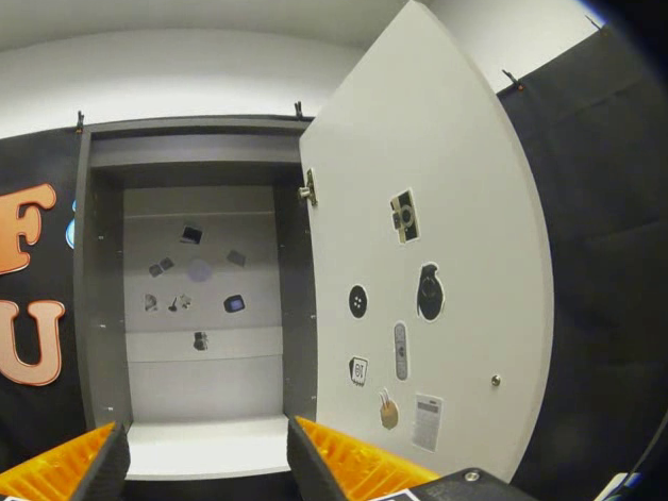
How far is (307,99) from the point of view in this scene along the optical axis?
1.374 m

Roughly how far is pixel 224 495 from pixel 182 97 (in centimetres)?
148.1

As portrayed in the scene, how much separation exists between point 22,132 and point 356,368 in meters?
1.327

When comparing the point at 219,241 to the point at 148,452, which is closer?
the point at 148,452

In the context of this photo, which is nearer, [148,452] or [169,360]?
[148,452]

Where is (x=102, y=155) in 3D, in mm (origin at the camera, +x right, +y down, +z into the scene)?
(-332, -177, 424)

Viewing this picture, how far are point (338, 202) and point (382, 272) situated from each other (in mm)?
131

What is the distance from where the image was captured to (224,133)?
513 mm

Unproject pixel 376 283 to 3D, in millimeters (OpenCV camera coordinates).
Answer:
(43, 36, 351)

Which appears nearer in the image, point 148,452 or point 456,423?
point 456,423

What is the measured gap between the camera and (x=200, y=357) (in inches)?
26.25

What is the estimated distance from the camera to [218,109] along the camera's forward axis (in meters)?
1.192

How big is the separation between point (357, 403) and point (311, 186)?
0.341m

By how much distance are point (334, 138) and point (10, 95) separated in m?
1.455

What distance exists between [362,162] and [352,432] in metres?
0.347

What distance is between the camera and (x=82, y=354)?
13.22 inches

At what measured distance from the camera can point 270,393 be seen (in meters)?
0.713

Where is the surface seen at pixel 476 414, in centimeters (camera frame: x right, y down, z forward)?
(10.9, 11.9, 20.3)

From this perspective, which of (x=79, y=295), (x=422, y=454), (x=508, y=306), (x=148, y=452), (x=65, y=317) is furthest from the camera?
(x=65, y=317)

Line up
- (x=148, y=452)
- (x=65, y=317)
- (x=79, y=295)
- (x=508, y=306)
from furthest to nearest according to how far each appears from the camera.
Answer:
(x=65, y=317)
(x=148, y=452)
(x=79, y=295)
(x=508, y=306)

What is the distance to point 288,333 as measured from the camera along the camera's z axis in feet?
2.312

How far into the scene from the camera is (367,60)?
322 millimetres

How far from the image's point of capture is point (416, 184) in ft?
0.938
